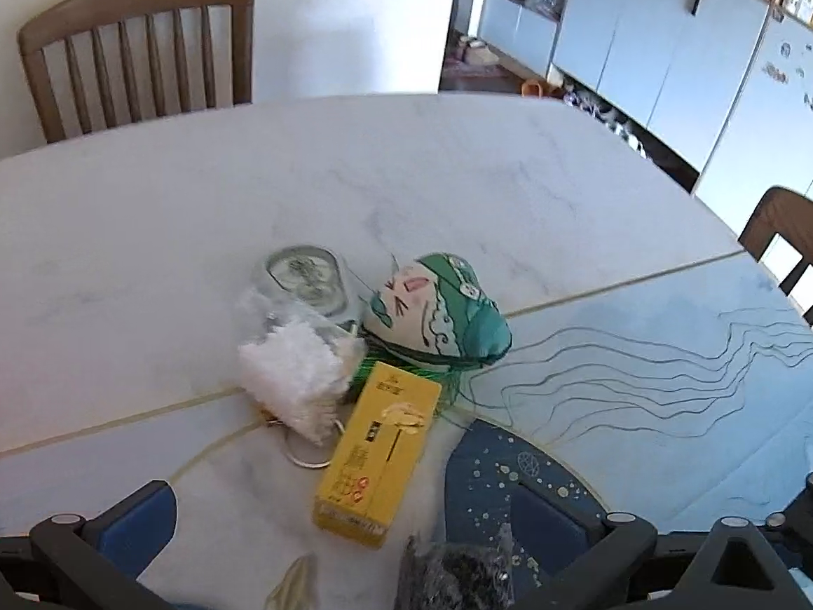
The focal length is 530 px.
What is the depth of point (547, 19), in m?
2.067
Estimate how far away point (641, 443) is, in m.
0.250
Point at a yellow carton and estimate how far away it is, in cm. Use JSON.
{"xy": [359, 495], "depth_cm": 19.3}
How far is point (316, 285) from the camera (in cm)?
26.8
